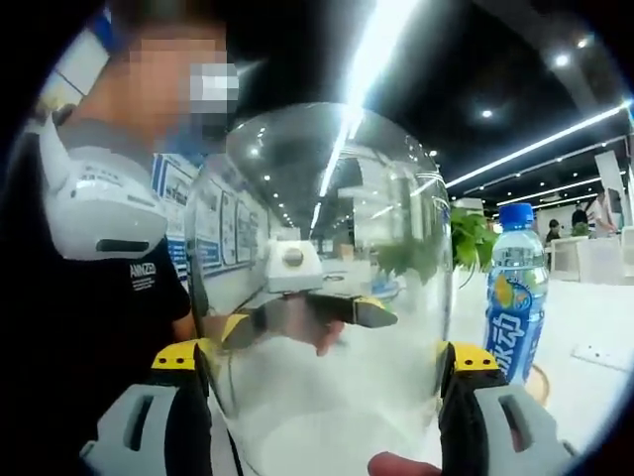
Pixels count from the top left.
Input: Estimate the camera's range to the point at 447,149. [feet]
Output: roughly 9.9 ft
Input: In this image, which is closer: the point at 417,125 or the point at 354,70?
Output: the point at 354,70
Input: How much more remote from the camera is the point at 443,120 than the point at 391,76, in feet?
Output: roughly 1.9 ft
